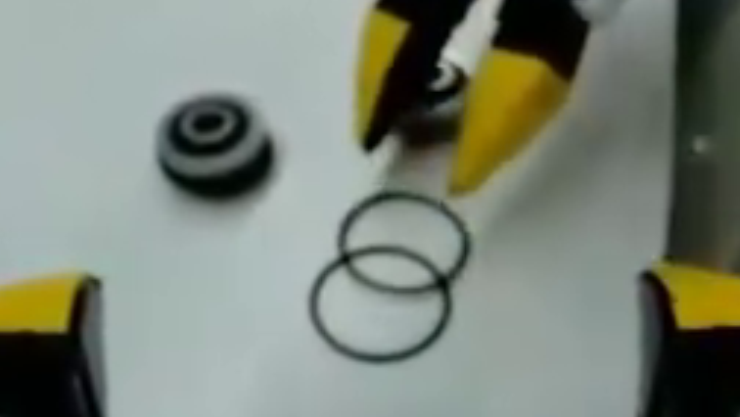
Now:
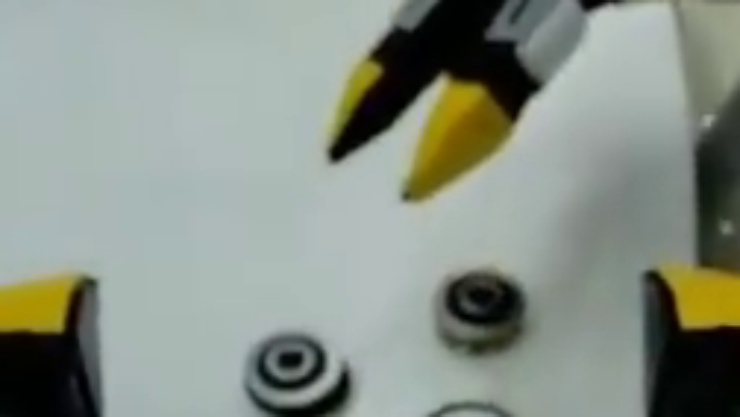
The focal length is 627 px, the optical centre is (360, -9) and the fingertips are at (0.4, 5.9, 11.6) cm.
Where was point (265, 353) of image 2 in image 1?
[181, 115]
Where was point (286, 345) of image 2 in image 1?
[205, 107]
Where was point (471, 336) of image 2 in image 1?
[417, 119]
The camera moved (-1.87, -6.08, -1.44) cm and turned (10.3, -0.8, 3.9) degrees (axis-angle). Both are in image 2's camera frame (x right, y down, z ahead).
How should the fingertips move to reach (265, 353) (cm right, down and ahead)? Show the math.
Same point in image 1: (181, 115)
Lens distortion: too large to triangulate
Depth by eye ≈ 23.3 cm
Right of the camera ≈ -4.0 cm
Down from the camera ≈ 15.4 cm
Offset = (right, down, depth) - fingertips = (-4.0, 15.4, 23.3) - (0.4, 5.9, 11.6) = (-4.4, 9.5, 11.7) cm
Between the fingers? no
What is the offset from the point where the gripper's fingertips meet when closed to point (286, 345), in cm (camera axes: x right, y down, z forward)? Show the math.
Same point in image 1: (205, 107)
Lens distortion: too large to triangulate
Depth by eye ≈ 23.6 cm
Right of the camera ≈ -3.2 cm
Down from the camera ≈ 15.1 cm
Offset = (right, down, depth) - fingertips = (-3.2, 15.1, 23.6) - (0.4, 5.9, 11.6) = (-3.6, 9.2, 12.0) cm
Between the fingers? no
